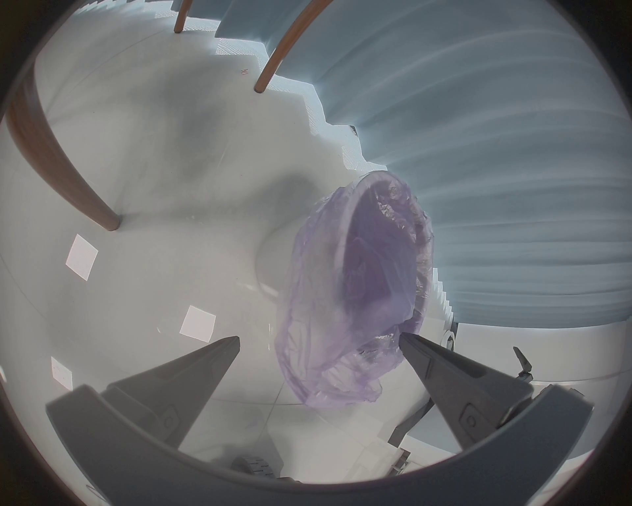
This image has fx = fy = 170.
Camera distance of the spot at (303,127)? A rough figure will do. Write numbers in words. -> Forty centimetres
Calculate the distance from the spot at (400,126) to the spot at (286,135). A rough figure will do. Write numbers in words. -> Thirty-two centimetres
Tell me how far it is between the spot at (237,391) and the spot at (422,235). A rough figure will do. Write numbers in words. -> Forty-four centimetres
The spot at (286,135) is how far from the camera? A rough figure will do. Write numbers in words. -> Thirty-seven centimetres
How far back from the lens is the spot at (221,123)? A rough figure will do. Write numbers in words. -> Twenty-seven centimetres
